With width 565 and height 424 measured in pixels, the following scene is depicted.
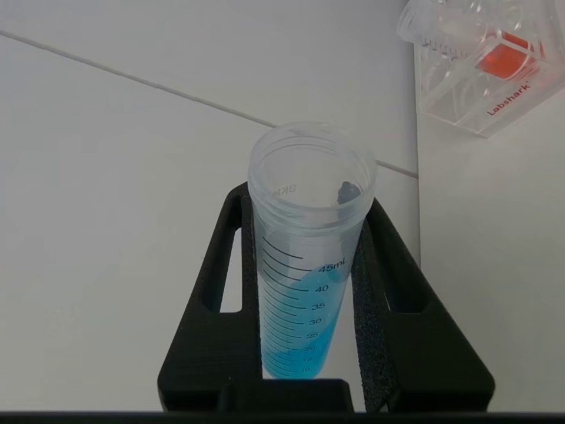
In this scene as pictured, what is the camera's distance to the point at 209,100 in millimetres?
397

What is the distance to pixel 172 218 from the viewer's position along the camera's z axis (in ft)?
1.098

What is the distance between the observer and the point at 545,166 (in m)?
0.298

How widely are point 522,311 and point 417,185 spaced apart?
202mm

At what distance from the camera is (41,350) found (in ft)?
0.859

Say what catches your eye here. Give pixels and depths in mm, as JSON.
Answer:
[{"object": "blue-pigment tube", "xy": [306, 248], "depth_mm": 104}]

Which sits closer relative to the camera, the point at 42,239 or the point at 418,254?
the point at 42,239

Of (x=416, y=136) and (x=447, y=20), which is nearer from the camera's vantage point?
(x=447, y=20)

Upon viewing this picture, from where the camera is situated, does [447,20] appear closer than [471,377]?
No

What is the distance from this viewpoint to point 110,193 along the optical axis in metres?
0.323

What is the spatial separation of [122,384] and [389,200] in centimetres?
32.1

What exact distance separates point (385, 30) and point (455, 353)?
579 mm

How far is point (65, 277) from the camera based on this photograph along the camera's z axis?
286mm

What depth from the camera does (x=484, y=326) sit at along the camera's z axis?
1.032ft

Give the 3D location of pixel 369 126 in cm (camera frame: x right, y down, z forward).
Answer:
(10.6, -10.4, 46.9)

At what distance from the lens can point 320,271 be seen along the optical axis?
112 millimetres

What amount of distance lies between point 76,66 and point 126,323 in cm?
24.8

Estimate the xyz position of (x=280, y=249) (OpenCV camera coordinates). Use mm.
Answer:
(-1, 11, 108)
